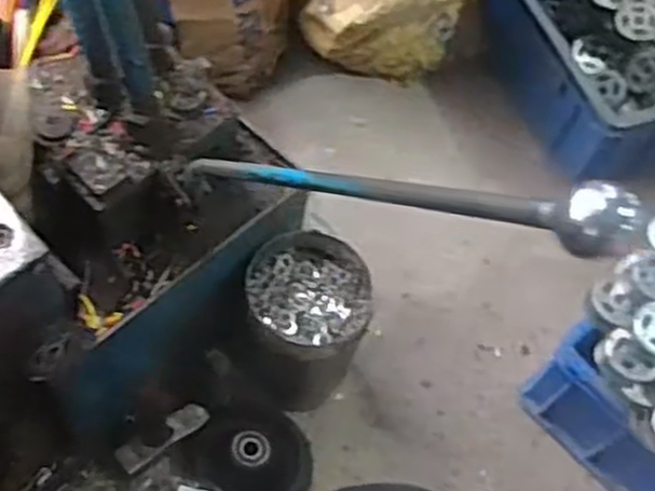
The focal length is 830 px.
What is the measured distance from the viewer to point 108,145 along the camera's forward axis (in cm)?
71.1

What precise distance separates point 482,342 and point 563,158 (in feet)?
0.897

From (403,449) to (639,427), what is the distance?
0.864 ft

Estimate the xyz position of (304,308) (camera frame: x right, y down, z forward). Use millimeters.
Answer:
(-25, 64, 840)

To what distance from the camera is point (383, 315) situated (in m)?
1.071

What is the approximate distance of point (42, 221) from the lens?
2.336 feet

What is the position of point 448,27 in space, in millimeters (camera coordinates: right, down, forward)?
(156, -297, 1255)

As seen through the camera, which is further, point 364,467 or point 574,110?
point 574,110

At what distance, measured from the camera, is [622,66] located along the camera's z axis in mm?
1181

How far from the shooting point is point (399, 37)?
122.4cm

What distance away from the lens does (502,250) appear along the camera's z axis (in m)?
1.124

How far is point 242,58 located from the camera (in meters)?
1.179

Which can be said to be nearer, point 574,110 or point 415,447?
point 415,447

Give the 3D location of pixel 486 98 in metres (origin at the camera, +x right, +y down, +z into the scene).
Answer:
(0.217, -0.206, 1.306)

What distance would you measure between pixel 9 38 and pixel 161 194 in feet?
0.590

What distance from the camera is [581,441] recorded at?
1000 millimetres

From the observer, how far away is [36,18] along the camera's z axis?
632 millimetres

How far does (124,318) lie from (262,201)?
182 mm

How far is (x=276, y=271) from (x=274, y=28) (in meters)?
0.473

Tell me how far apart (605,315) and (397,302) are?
29.6cm
